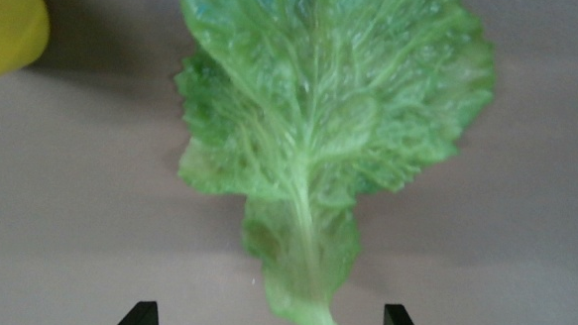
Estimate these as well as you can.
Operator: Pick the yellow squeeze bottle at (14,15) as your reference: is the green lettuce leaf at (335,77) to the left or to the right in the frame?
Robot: Right
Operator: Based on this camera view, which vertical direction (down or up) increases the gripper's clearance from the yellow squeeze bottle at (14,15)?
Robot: Down
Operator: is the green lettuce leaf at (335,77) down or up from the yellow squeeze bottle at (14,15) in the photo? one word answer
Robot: Down
